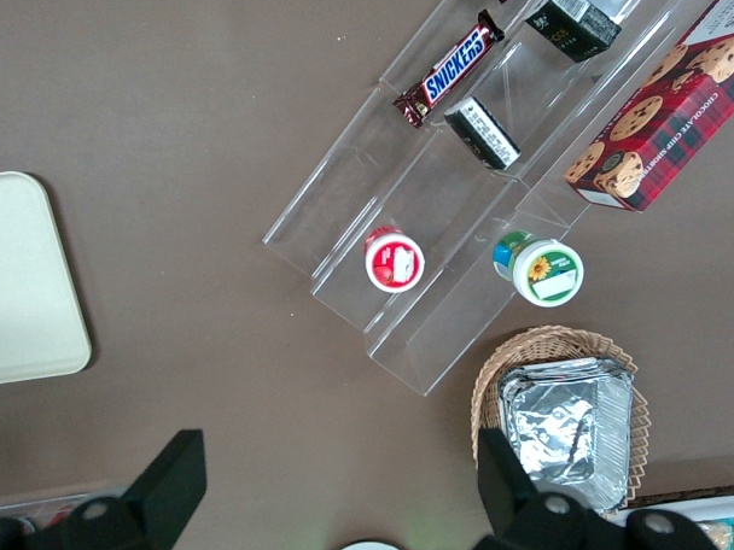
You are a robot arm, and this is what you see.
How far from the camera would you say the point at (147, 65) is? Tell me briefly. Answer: The camera sees the point at (147, 65) at a depth of 53.1 cm.
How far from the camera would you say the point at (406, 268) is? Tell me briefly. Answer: The camera sees the point at (406, 268) at a depth of 39.7 cm.
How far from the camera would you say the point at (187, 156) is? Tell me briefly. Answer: The camera sees the point at (187, 156) at a depth of 55.4 cm.
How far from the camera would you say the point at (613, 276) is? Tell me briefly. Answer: The camera sees the point at (613, 276) at a depth of 61.3 cm.
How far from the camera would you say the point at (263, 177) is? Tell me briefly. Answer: The camera sees the point at (263, 177) at a depth of 56.5 cm.
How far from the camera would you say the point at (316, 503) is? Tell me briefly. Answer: The camera sees the point at (316, 503) at a depth of 67.4 cm.
